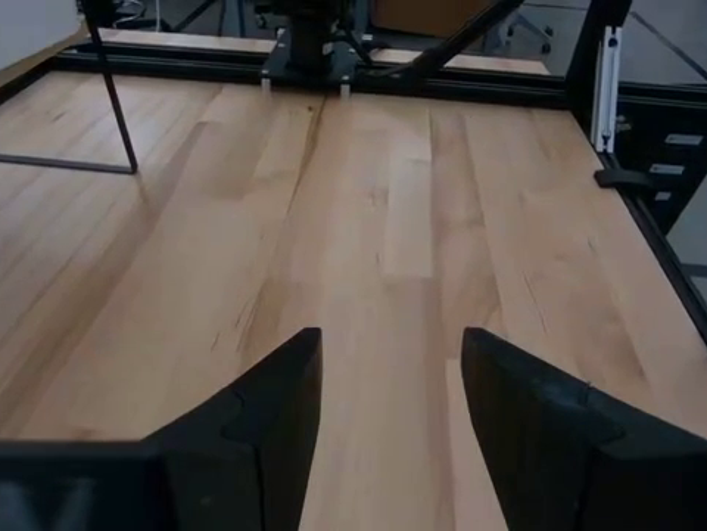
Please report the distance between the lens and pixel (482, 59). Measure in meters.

0.782

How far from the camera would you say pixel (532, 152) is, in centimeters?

56.8

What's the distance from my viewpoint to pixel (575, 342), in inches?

14.0

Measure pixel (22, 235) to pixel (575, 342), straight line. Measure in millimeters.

465

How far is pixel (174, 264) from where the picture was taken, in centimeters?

39.4

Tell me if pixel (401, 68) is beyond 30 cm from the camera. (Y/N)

Y

